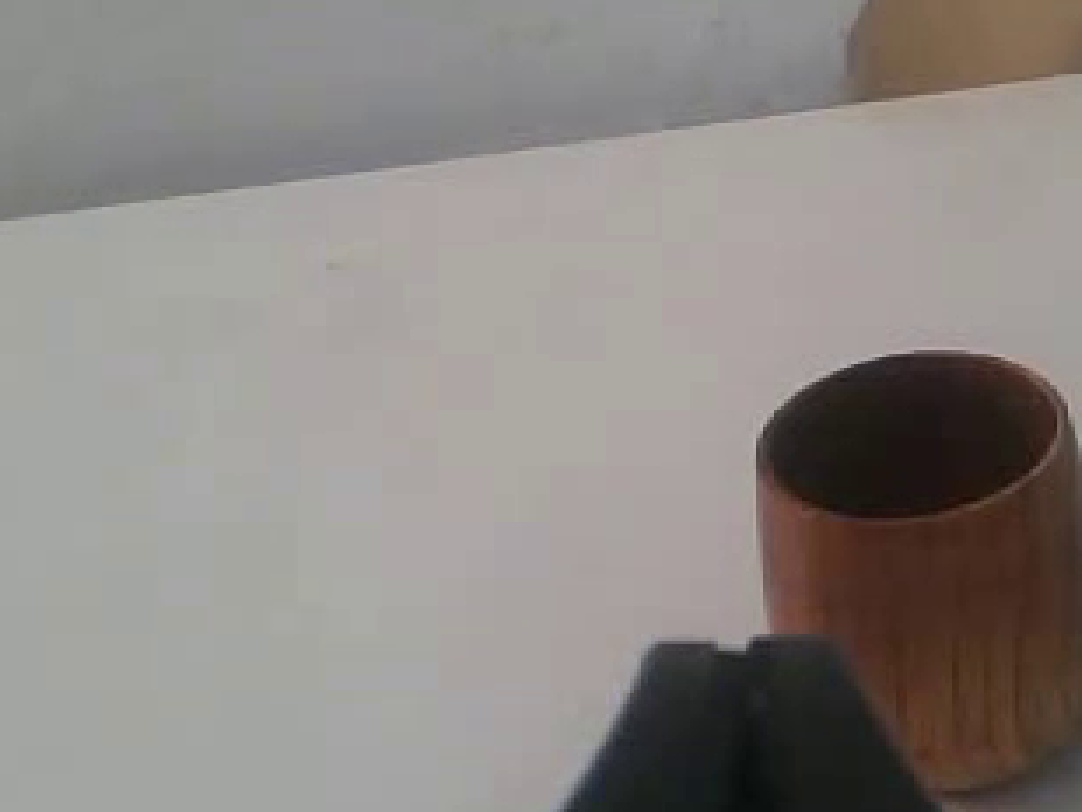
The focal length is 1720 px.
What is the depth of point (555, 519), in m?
0.479
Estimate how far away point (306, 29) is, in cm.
75.0
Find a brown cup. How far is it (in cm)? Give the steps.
Location: (940, 554)
Edges: (891, 355), (979, 790)
Size in pixels = sqrt((979 - 891)**2 + (790 - 355)**2) = 444 px
Physical size ~ 9.1 cm
Depth = focal length * physical size / size in pixels = 1720 * 9.1 / 444 = 35.3 cm
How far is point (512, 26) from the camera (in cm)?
73.6
